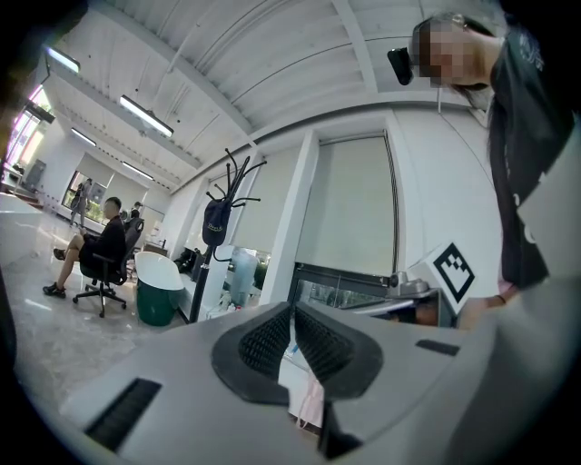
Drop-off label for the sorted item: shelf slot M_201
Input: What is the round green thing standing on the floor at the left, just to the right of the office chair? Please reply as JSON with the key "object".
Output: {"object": "trash bin"}
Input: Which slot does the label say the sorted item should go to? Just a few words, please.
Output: Shelf slot M_201
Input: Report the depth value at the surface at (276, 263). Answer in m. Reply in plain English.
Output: Looking through the camera, the surface at (276, 263) is about 1.01 m away.
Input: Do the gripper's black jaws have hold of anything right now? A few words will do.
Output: Nothing that I can see
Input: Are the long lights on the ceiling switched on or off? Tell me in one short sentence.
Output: The ceiling lights are switched on.
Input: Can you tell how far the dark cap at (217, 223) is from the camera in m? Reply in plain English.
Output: The dark cap at (217, 223) lies at roughly 0.67 m from the camera.
